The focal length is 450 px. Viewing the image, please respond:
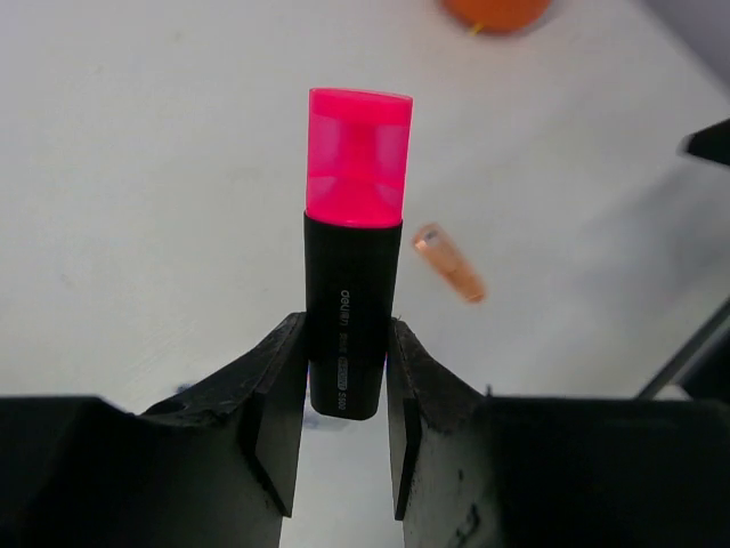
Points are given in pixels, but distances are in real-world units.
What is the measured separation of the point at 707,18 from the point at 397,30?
0.399 metres

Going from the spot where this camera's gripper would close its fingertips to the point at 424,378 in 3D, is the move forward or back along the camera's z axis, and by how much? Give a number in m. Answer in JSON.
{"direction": "back", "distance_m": 0.057}

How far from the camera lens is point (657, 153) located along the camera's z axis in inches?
19.98

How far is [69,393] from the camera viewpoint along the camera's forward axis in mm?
337

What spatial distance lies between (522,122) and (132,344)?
0.442m

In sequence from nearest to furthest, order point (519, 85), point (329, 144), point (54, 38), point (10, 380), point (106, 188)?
point (329, 144) < point (10, 380) < point (106, 188) < point (54, 38) < point (519, 85)

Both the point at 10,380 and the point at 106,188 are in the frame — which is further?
the point at 106,188

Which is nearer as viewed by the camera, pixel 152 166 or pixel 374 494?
pixel 374 494

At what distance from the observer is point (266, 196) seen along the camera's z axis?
0.411 meters

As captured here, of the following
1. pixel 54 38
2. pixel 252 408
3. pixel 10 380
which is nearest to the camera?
pixel 252 408

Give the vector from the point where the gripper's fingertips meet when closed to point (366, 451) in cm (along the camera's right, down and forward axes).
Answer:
(0.7, 12.4, 21.2)

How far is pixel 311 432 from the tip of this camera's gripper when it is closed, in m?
0.238

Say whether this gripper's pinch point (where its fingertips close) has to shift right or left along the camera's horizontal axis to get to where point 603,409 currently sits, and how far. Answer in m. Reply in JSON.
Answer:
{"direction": "right", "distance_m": 0.025}

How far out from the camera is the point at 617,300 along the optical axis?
17.43 inches

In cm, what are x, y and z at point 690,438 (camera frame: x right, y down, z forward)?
(2.4, 1.2, 3.3)

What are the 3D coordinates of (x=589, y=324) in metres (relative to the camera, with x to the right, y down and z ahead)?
(0.216, 0.045, 0.430)

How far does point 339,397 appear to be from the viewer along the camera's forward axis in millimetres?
144

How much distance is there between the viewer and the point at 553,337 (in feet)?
1.375

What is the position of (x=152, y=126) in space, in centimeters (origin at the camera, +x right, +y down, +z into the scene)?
(-19.8, -14.1, 41.3)

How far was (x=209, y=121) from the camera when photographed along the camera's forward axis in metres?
0.424

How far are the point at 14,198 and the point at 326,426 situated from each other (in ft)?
1.064

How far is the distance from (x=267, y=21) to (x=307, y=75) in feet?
0.260

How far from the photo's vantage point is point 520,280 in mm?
431

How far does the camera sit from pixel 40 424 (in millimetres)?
33

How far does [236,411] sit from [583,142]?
52.6 centimetres

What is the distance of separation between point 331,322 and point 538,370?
33.0 centimetres

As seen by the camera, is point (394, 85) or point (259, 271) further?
point (394, 85)
